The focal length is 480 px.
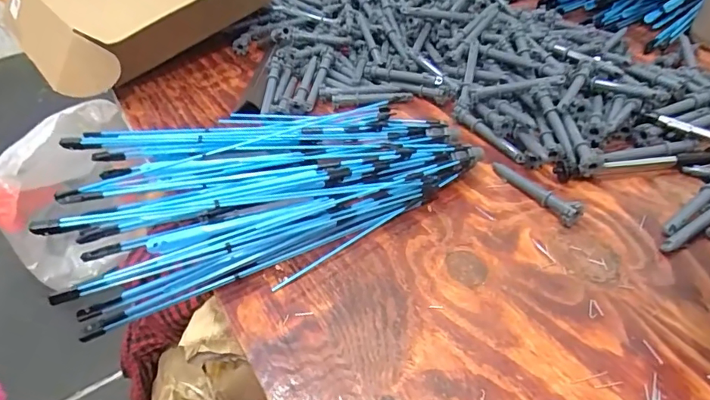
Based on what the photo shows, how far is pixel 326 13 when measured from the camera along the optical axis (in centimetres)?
73.9

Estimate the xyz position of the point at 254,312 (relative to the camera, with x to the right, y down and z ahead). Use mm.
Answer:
(-77, 86, 367)

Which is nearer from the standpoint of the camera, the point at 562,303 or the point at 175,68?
the point at 562,303

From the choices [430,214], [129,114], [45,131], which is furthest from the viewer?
[45,131]

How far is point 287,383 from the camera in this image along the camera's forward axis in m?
0.323

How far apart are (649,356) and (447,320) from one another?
0.446 ft

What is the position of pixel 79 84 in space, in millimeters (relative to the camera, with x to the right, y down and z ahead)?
(-347, -145, 602)

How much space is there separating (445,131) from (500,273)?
6.48 inches

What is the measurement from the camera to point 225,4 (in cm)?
80.2

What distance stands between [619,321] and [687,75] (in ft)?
1.191

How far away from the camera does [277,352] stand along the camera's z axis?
0.339 metres

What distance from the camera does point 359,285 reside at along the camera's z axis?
1.255 ft

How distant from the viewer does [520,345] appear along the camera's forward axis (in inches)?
13.21

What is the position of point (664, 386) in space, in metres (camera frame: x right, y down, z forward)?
(0.201, 0.121, 0.310)

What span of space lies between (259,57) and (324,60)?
13.5cm

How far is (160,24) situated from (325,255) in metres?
0.664

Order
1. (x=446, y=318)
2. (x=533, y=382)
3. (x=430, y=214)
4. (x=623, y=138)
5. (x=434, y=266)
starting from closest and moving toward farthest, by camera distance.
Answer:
(x=533, y=382) → (x=446, y=318) → (x=434, y=266) → (x=430, y=214) → (x=623, y=138)

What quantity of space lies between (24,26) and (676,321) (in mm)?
935

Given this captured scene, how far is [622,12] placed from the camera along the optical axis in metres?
0.716

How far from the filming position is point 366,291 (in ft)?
1.238

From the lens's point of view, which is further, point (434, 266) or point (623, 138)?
point (623, 138)

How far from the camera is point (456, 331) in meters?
0.346

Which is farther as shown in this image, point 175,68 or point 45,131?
point 45,131
